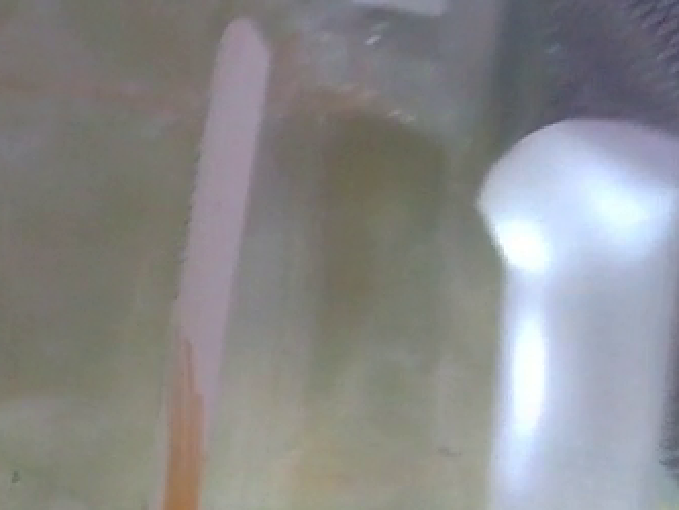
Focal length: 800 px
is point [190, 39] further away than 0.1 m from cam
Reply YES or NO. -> YES
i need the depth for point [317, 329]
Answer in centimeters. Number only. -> 14.6
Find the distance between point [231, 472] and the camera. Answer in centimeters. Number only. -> 13.9
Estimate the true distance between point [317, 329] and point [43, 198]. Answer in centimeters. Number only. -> 5.3
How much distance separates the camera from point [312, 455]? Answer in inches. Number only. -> 5.7
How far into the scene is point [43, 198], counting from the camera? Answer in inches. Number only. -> 5.1
